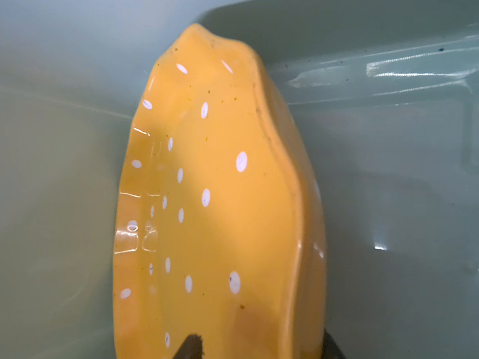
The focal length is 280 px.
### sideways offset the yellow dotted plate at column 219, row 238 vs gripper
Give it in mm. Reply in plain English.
14 millimetres left or so.

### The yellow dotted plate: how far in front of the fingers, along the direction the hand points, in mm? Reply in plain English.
Around 37 millimetres to go.

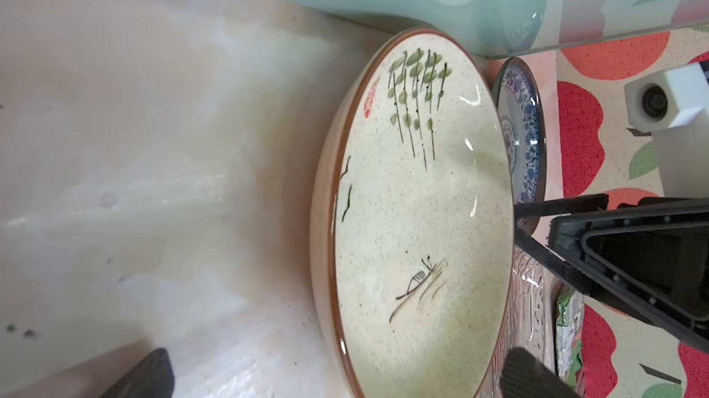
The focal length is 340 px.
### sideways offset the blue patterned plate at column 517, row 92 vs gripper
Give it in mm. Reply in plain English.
181 millimetres right or so.

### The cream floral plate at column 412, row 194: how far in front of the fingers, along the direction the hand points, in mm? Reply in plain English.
Around 107 millimetres to go.

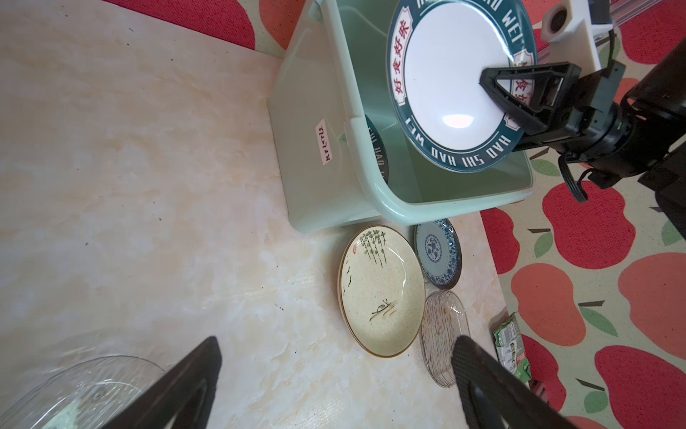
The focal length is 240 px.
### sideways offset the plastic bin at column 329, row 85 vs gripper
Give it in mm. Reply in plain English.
4 millimetres left or so.

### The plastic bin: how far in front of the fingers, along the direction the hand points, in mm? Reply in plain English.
Around 170 millimetres to go.

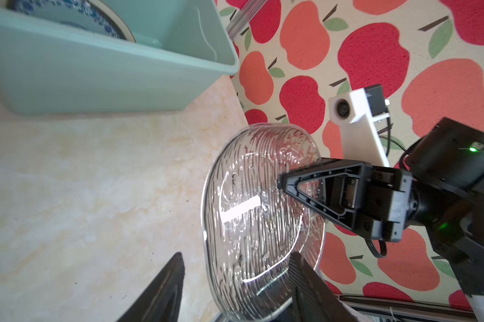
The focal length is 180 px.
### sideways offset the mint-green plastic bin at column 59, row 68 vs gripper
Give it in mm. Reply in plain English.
208 millimetres left or so.

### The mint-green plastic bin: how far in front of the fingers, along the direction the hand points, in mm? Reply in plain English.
Around 176 millimetres to go.

